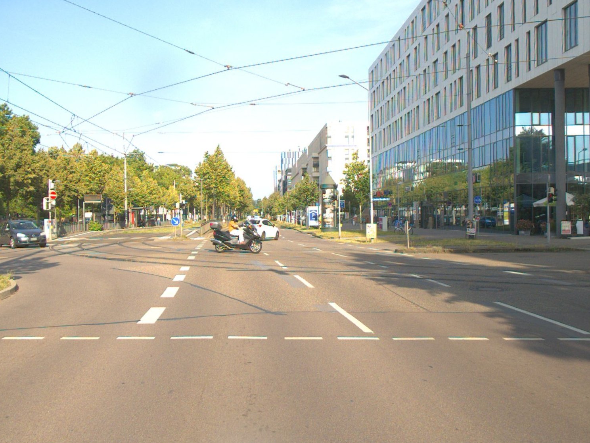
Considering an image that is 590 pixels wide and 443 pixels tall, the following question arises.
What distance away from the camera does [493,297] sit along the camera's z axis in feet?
39.2

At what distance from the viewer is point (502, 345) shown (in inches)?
306

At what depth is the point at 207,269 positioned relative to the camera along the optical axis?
18.2m

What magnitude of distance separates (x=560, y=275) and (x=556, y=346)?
363 inches

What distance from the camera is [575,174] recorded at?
164 feet

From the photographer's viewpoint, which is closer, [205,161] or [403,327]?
[403,327]

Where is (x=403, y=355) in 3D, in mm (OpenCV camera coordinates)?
(1213, 1427, 7223)

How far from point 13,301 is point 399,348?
7310mm

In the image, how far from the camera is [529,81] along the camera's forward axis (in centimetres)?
4713

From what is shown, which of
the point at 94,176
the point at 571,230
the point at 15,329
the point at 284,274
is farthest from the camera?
the point at 94,176

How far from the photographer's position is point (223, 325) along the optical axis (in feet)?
28.7

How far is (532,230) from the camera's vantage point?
49.8 metres

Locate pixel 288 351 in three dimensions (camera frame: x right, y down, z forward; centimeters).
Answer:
(-7, 140, 727)

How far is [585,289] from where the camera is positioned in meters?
13.3

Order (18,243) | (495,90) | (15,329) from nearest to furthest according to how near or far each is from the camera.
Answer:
(15,329)
(18,243)
(495,90)

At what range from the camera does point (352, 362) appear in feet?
22.0

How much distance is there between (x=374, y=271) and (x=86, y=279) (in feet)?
24.7

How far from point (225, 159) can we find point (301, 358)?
69.0 metres

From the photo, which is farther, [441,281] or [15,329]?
[441,281]

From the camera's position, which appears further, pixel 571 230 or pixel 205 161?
pixel 205 161

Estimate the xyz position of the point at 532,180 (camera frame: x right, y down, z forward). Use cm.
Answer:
(1823, -301, 4986)

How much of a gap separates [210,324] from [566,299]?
6733 mm

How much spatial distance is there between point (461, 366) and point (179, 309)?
5.21 metres
